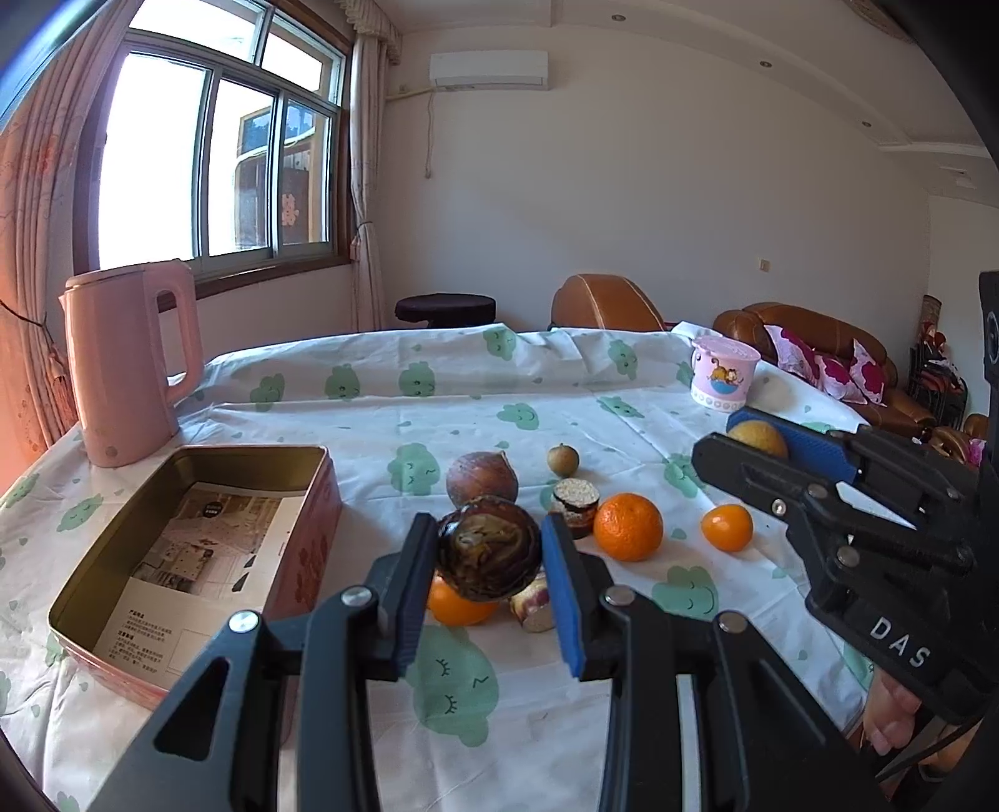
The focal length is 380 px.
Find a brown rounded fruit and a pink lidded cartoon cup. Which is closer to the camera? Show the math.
Brown rounded fruit: pixel (482, 478), depth ≈ 24.1 cm
Pink lidded cartoon cup: pixel (725, 372), depth ≈ 42.9 cm
Compare the depths: 24.1 < 42.9
Answer: brown rounded fruit
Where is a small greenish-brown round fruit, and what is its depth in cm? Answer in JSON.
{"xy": [564, 461], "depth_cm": 30.8}
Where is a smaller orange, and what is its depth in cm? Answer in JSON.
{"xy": [726, 526], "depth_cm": 22.2}
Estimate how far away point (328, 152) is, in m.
1.714
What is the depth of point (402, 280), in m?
2.483
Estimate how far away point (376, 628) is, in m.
0.071
